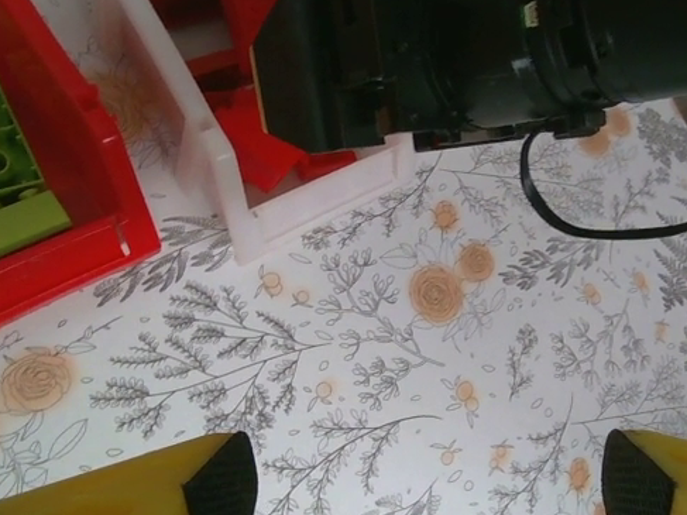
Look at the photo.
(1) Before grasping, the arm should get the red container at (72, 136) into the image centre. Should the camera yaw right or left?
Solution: left
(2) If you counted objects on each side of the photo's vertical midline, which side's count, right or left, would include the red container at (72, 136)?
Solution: left
